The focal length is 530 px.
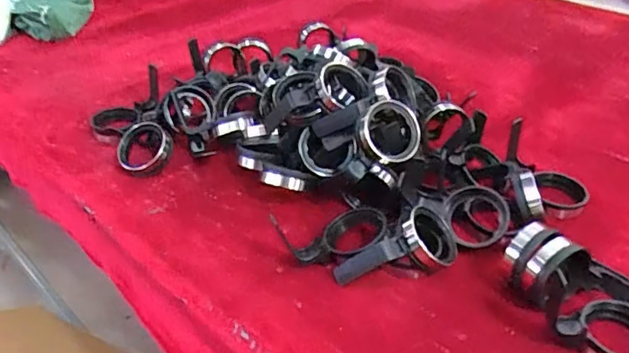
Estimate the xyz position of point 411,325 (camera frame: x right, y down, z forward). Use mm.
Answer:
(93, 144, 513)

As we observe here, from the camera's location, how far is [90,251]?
70.4 centimetres

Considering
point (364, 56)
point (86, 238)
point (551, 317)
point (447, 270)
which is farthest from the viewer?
point (364, 56)

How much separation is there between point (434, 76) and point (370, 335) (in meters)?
0.649

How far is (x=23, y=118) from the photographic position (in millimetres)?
849

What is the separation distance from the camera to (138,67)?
99.3cm

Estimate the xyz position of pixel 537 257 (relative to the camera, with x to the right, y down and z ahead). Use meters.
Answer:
(0.214, 0.078, 0.510)

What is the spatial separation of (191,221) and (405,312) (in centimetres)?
28.3

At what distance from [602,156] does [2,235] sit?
173.4cm

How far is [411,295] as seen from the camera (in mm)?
544

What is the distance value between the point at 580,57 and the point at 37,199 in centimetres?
102.9

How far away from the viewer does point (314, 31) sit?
109.1 centimetres

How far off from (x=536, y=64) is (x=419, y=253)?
2.116ft

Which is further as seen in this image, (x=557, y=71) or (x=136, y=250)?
(x=557, y=71)

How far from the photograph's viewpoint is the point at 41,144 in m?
0.817

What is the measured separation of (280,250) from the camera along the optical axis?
1.965 ft

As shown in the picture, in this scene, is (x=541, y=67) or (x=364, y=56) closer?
(x=364, y=56)

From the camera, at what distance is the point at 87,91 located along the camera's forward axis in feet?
3.407

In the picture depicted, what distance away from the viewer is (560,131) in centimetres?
81.9

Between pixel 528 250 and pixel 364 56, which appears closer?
pixel 528 250

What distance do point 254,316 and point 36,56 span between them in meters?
0.972

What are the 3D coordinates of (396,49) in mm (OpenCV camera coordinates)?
(198, -305, 1278)

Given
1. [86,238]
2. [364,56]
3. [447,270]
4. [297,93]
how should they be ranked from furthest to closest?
[364,56], [86,238], [297,93], [447,270]
